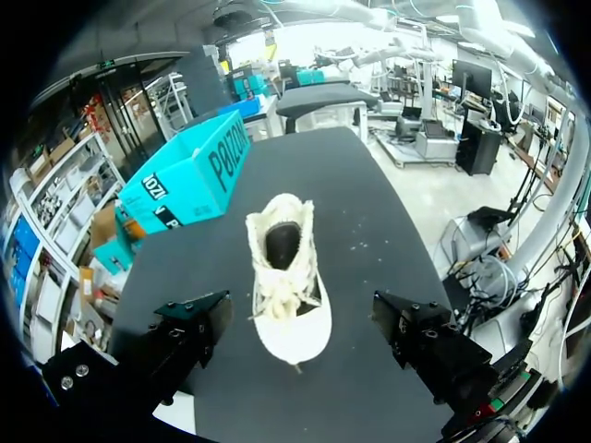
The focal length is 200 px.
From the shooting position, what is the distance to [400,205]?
0.350 meters

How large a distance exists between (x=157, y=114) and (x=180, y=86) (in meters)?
0.722

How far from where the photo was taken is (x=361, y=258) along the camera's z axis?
290 mm

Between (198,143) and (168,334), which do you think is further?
(198,143)

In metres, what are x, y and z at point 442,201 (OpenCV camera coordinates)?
(1.147, -0.207, 1.273)

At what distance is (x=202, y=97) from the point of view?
1.313 meters

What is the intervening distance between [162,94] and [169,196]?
4.167 metres

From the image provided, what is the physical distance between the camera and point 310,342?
188mm

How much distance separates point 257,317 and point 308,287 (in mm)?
72

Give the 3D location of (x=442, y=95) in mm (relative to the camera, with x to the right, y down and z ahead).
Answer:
(1559, -1452, 1342)

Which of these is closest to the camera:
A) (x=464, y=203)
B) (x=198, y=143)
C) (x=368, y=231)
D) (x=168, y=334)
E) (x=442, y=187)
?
(x=168, y=334)

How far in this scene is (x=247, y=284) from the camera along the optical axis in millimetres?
295

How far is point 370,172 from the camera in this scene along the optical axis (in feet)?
1.448

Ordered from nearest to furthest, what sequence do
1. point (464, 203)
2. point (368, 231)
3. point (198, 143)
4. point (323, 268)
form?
point (323, 268)
point (368, 231)
point (198, 143)
point (464, 203)

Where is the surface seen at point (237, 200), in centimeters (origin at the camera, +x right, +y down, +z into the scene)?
(-15.3, -6.4, 45.3)

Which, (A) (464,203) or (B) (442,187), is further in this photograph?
(B) (442,187)

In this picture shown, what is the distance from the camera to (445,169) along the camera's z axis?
1.538 metres

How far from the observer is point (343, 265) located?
0.289 m

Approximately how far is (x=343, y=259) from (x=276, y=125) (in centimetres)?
138.2

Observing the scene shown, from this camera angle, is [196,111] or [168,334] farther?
[196,111]

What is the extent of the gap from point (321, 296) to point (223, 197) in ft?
1.088

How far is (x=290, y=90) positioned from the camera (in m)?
1.780

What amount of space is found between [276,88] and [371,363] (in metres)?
5.354
